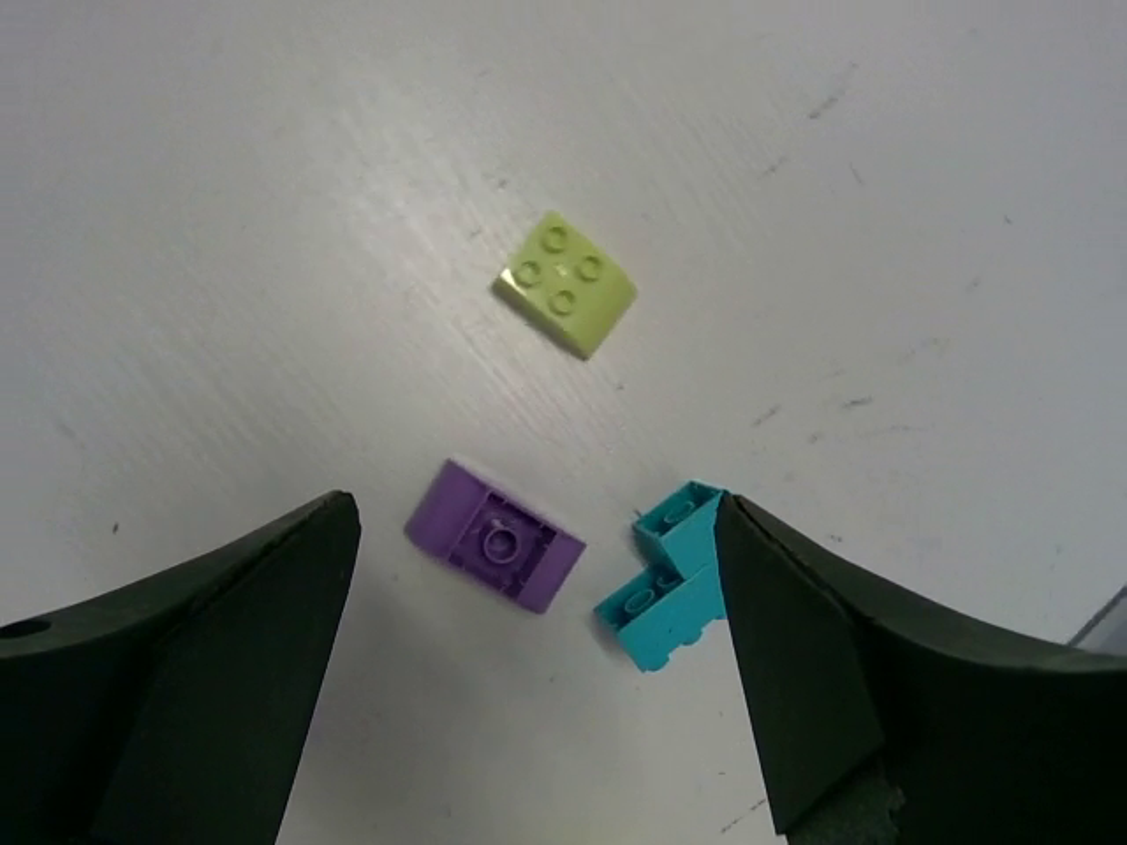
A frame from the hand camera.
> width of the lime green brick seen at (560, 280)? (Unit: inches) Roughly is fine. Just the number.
2
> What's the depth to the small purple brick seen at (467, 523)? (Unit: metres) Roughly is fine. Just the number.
0.25
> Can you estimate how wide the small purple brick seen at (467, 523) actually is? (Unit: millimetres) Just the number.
31
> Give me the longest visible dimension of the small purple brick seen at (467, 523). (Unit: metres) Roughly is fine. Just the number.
0.06
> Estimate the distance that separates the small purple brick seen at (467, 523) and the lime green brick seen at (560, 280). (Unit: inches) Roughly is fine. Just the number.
4
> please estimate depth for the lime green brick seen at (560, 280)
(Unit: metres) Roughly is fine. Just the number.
0.25
